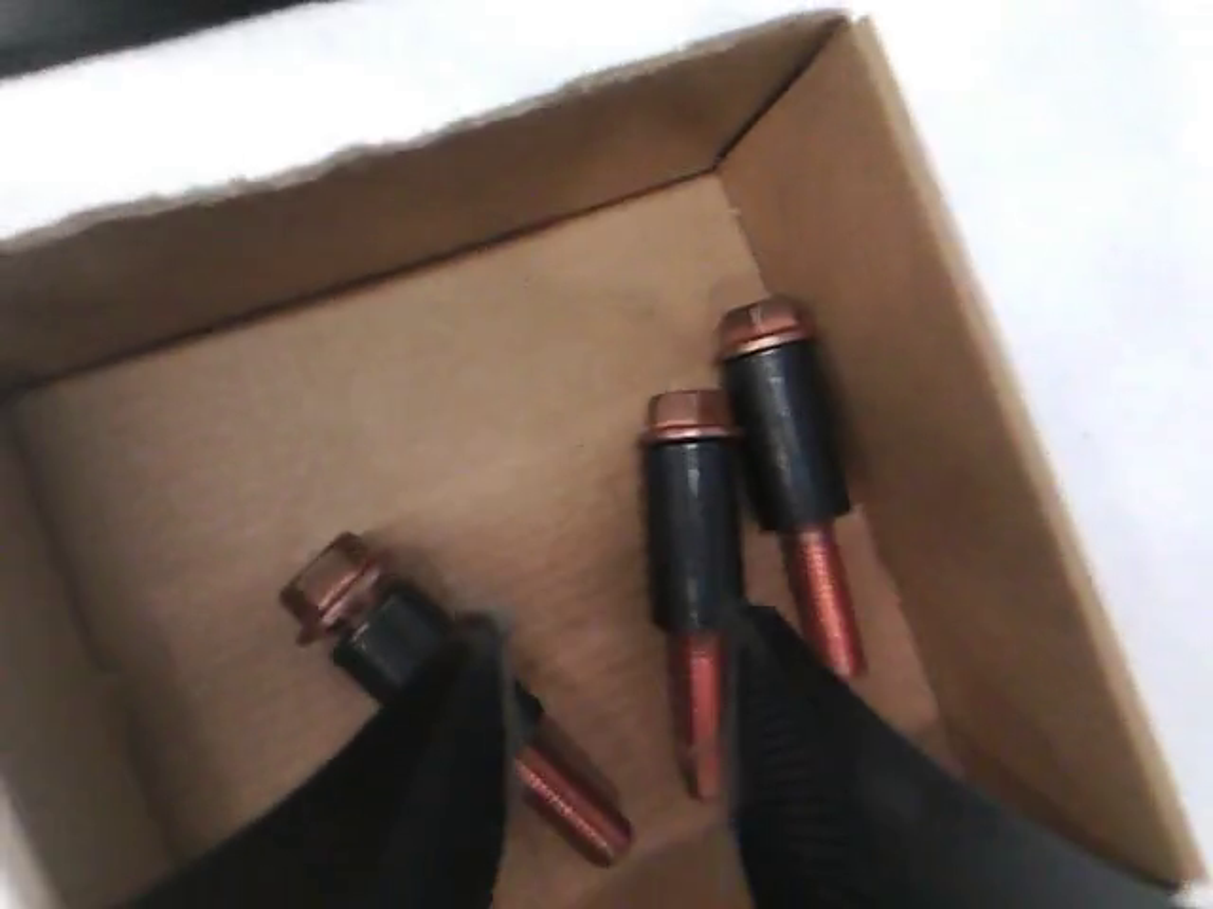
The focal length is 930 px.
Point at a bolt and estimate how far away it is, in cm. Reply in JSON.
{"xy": [768, 351], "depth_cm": 18.0}
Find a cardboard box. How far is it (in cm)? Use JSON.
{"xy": [410, 345], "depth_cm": 18.4}
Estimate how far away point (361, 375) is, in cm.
18.1
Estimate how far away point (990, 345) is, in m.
0.145
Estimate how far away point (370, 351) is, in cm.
18.2
